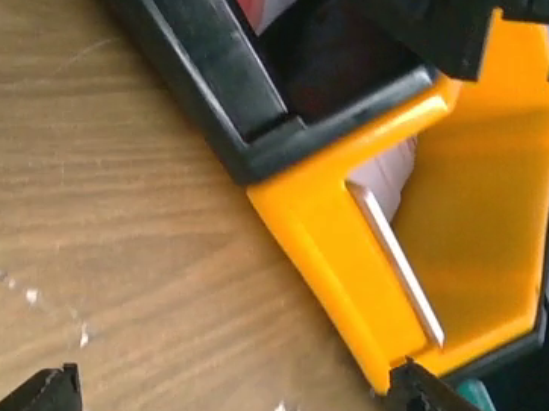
Input: Would rotating the camera to the right push the whitish card at 395,260 further from the centre of view?
Output: no
Input: Does the whitish card at 395,260 lie within pixel columns width / 2 to width?
Output: yes
